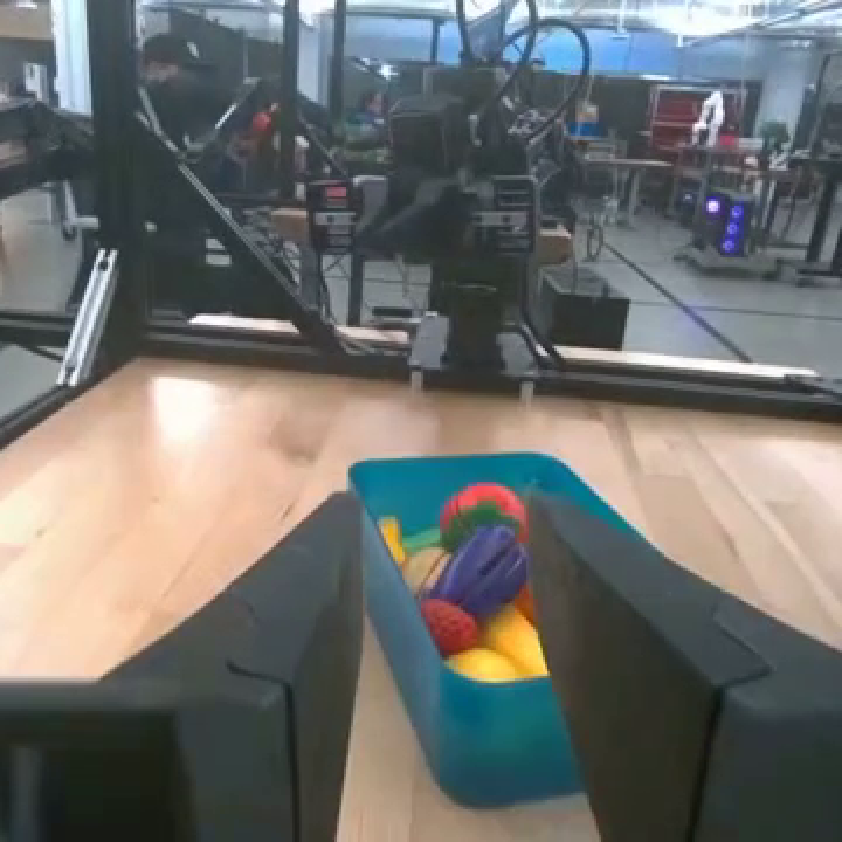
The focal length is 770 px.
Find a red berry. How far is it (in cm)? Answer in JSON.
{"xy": [450, 623], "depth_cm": 32.6}
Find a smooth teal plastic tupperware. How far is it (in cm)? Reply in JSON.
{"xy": [492, 733], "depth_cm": 27.6}
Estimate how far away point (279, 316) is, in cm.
88.7
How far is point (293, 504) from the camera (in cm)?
52.9
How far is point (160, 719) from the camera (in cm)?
3.5
